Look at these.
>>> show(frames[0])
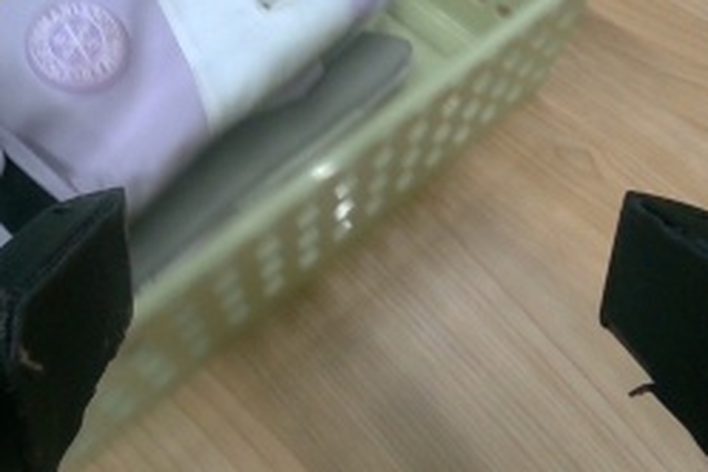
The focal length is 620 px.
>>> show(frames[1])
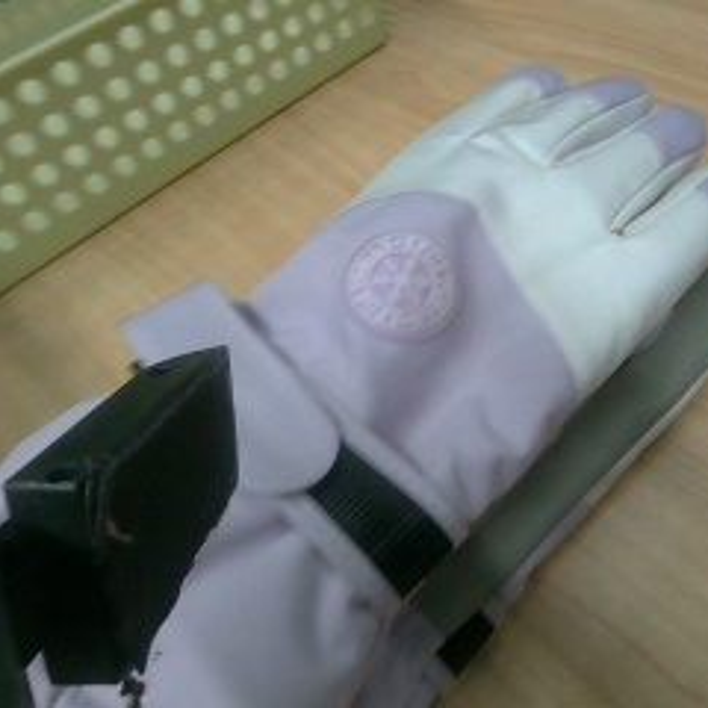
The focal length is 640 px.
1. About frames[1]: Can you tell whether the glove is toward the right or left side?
right
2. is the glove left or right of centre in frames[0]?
left
